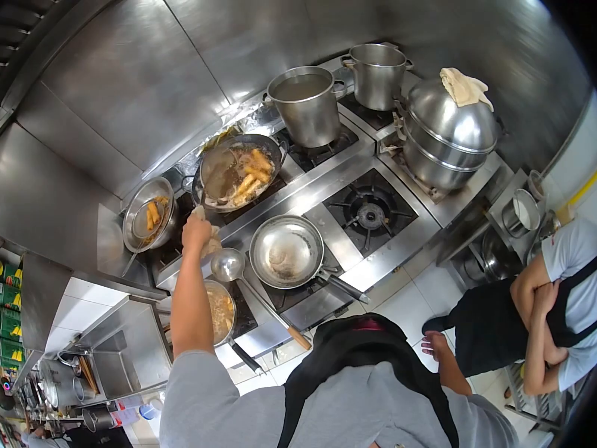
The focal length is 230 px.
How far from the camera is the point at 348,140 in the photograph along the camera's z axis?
959 mm

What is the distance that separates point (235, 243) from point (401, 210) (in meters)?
0.73

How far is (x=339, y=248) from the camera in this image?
0.89 meters

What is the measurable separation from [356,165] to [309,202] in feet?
0.91

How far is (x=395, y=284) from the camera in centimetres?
156.1

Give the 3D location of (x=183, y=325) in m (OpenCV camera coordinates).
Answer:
(-0.225, 0.203, 0.385)

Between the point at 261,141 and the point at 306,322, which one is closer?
the point at 306,322

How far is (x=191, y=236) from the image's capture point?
21.22 inches

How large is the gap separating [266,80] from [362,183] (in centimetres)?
70.7

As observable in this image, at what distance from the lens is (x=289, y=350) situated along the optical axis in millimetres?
1552

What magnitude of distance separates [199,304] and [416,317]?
57.56 inches

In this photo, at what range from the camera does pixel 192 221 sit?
0.58m

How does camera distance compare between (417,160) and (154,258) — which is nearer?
(417,160)

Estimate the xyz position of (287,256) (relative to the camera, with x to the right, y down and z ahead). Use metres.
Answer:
(-0.042, 0.128, 0.908)

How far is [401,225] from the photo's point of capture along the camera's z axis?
0.87m

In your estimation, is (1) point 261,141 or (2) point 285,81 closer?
(2) point 285,81

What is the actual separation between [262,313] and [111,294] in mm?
650

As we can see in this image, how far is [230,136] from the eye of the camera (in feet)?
3.26

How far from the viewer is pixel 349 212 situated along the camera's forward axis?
978 millimetres

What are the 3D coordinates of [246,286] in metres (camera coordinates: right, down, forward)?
(-0.212, 0.256, 0.900)

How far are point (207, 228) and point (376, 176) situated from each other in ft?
2.50
